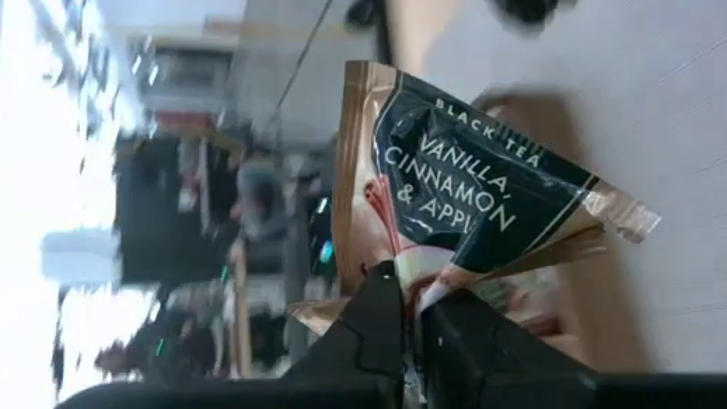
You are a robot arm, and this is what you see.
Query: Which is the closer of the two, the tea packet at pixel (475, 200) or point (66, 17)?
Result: The tea packet at pixel (475, 200)
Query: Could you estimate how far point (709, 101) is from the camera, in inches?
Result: About 9.1 inches
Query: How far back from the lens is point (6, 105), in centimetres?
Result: About 331.7 centimetres
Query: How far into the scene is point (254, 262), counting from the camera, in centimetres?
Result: About 289.5 centimetres
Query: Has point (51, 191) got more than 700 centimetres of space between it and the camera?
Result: Nope
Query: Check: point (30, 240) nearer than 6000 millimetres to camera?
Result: Yep
